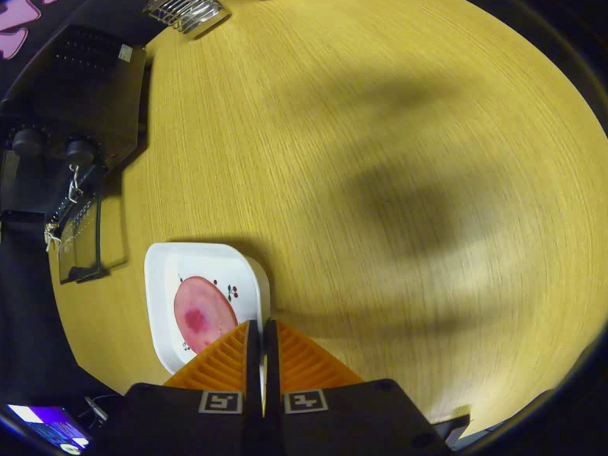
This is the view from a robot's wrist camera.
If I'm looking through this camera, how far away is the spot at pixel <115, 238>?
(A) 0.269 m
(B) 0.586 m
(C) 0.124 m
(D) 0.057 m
(A) 0.269 m
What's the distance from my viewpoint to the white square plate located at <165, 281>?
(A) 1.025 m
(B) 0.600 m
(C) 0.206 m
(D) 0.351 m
(C) 0.206 m
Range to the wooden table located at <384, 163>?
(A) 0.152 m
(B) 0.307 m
(A) 0.152 m
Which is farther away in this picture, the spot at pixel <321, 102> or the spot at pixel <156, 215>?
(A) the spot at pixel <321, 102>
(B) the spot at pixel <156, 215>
(B) the spot at pixel <156, 215>
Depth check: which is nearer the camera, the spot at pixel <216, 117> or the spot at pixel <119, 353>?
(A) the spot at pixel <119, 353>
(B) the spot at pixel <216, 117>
(B) the spot at pixel <216, 117>
